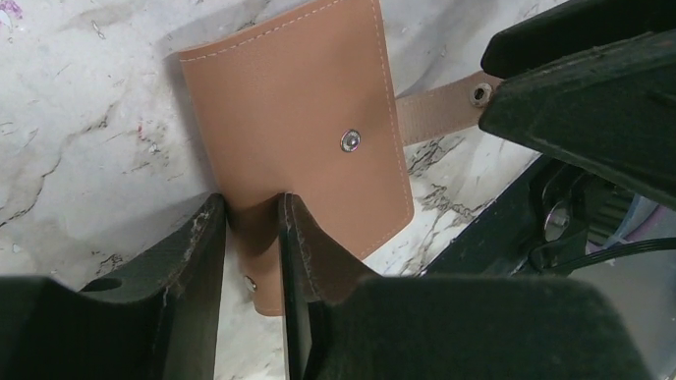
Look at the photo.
Along where the gripper points, the separation between its tips and the card holder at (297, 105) is 0.8 in.
With the gripper as reference, the snap button sits to the right.
The lateral shift required before the jaws line up with the snap strap is 2.7 in to the right.
